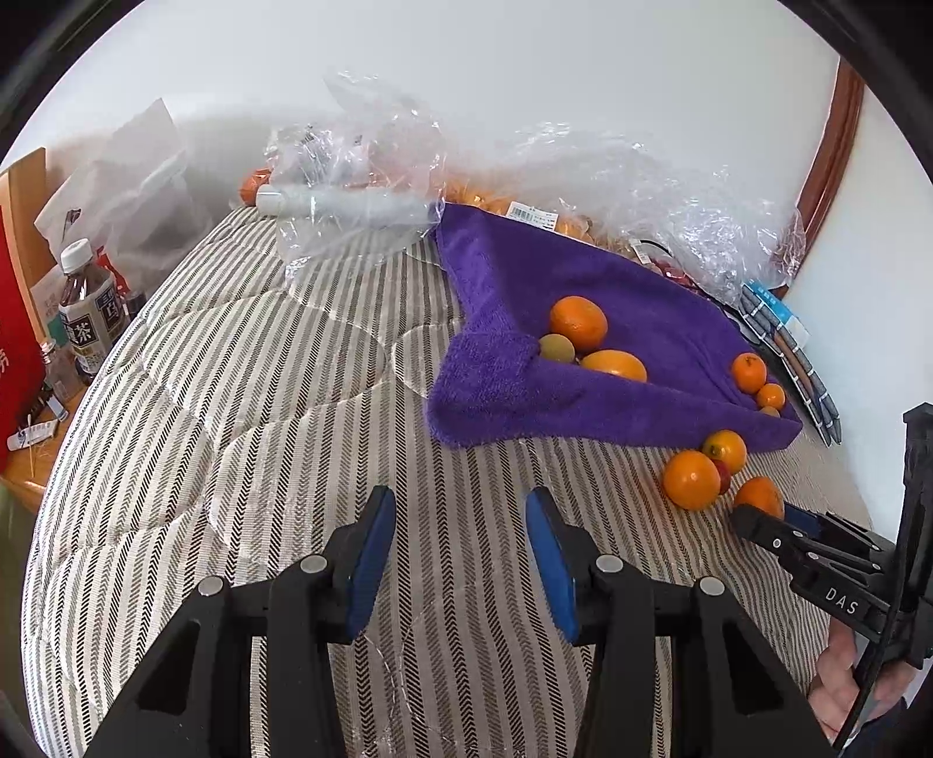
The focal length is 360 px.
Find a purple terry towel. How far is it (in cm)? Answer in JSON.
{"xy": [685, 333], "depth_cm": 31.9}
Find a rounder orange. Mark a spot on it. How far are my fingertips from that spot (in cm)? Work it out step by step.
Where the fingertips would meet: pixel (460, 497), depth ≈ 13.1 cm
Rounder orange: pixel (578, 316), depth ≈ 21.4 cm
Ahead = object depth - fingertip depth = 21.4 - 13.1 = 8.3 cm
Right of the fingertips ≈ 7.5 cm
Down from the fingertips ≈ -9.0 cm
Distance = √(ahead² + right² + down²) = √(8.3² + 7.5² + (-9.0)²) = 14.4 cm
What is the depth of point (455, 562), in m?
0.123
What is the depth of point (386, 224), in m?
0.239
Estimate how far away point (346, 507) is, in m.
0.126
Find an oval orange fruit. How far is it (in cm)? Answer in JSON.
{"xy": [691, 480], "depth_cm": 15.6}
